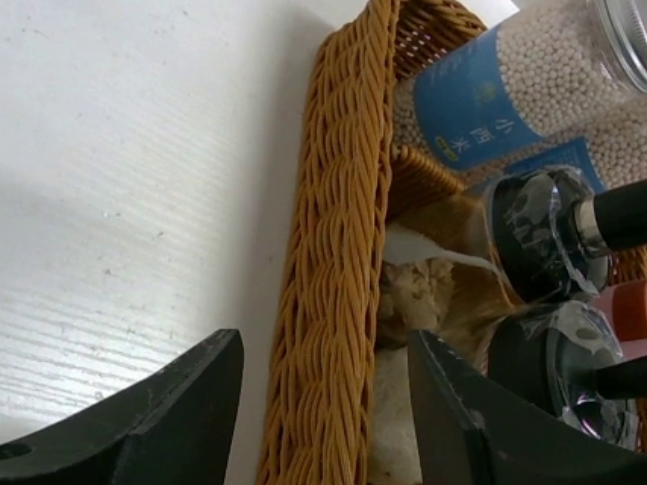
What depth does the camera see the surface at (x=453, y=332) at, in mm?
241 mm.
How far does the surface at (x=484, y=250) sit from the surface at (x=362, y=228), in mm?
50 mm.
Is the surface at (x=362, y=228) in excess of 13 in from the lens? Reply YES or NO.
NO.
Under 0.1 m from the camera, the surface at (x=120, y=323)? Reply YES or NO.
NO.
